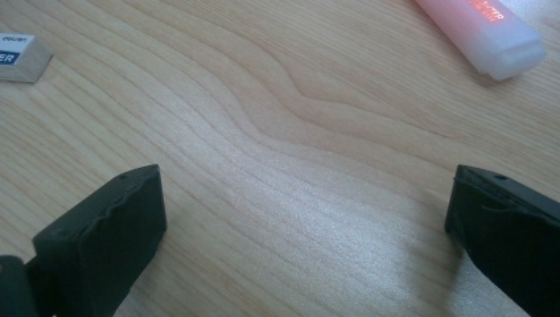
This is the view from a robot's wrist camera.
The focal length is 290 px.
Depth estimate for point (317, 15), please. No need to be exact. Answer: 6 in
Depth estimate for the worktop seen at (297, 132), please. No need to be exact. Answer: 4 in
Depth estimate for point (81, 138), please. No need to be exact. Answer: 4 in
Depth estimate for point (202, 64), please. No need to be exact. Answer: 5 in
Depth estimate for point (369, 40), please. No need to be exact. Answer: 5 in
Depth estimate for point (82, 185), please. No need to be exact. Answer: 4 in
